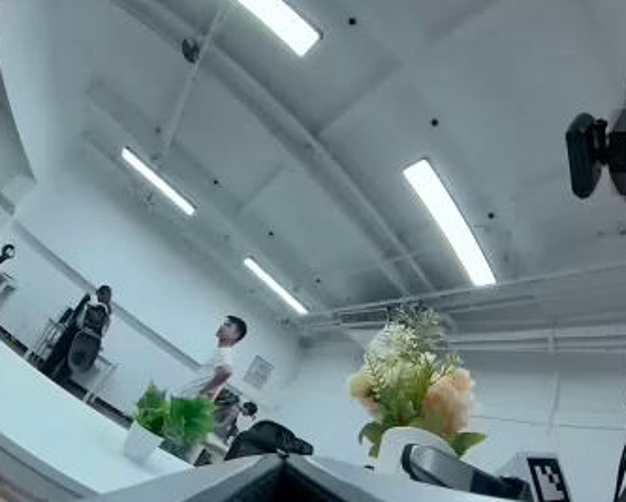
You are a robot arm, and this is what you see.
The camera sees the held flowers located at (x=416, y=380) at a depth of 0.24 m.
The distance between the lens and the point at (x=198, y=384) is 1.90 m.
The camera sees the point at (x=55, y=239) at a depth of 3.63 m.
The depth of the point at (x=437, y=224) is 3.09 m.
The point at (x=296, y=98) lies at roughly 2.82 m from the camera.
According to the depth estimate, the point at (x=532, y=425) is 2.08 m from the camera.
